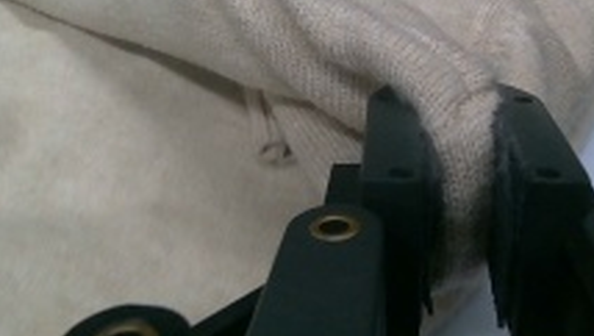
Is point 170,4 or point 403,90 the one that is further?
point 170,4

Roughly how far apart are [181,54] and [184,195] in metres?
0.039

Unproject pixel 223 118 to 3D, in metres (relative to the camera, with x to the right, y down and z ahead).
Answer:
(-0.018, -0.013, 0.157)

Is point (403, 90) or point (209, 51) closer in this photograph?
point (403, 90)

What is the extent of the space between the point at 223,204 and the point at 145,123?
0.038 metres

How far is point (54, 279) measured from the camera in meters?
0.123

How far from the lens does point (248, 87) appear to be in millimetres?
155

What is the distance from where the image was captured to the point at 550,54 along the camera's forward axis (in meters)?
0.134

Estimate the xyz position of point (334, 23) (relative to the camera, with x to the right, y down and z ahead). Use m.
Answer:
(0.007, -0.028, 0.114)

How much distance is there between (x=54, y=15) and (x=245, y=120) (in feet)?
0.245

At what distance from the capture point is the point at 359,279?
2.49 inches

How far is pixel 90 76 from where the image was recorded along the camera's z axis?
17.4 centimetres

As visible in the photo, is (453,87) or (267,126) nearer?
(453,87)

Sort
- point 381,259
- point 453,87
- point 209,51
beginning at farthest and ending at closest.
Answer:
point 209,51, point 453,87, point 381,259

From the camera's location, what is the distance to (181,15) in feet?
0.476

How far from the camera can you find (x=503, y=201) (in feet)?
0.276

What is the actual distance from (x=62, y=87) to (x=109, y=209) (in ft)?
0.169

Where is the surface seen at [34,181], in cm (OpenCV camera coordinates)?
(-5.7, 0.3, 14.7)

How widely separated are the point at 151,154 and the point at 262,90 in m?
0.031

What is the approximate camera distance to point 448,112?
9.6 centimetres

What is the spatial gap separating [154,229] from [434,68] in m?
0.068

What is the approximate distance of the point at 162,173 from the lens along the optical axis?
5.72 inches

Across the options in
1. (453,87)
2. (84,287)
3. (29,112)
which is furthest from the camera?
(29,112)
